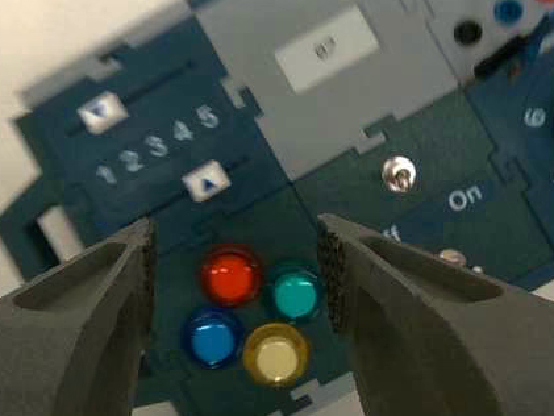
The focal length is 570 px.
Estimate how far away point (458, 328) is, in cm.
7.9
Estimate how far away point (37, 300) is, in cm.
9.1
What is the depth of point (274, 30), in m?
0.292
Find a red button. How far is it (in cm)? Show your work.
Pixel: (230, 275)
Edges: (200, 277), (259, 277)
Size in the image = 259 - 200 = 59 px
True size ≈ 3.0 cm
Distance from the camera = focal length * true size / size in the image = 570 * 3.0 / 59 = 29.0 cm
